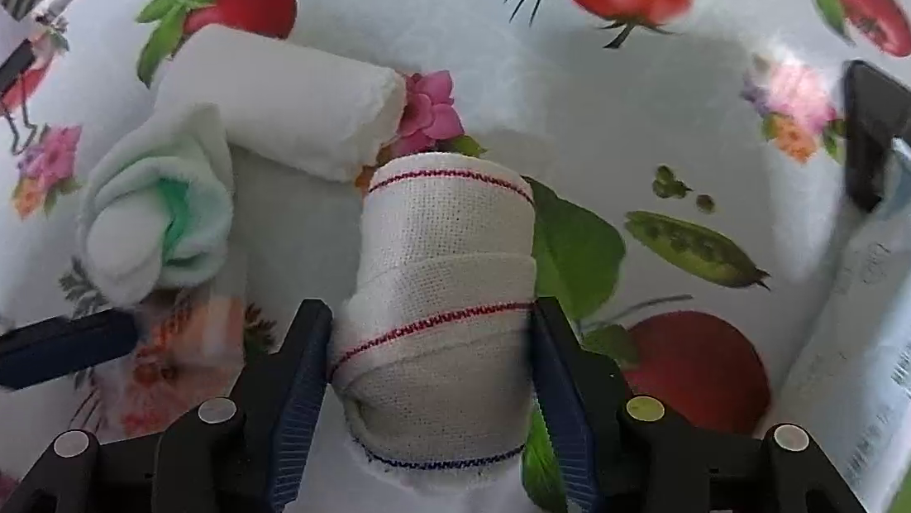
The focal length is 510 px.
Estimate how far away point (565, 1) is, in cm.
20.6
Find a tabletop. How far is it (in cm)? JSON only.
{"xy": [634, 114], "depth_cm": 18.0}
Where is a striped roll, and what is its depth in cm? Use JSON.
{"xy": [444, 313], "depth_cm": 10.2}
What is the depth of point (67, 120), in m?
0.22
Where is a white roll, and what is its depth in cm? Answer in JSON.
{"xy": [283, 106], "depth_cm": 17.1}
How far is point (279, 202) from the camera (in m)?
0.18
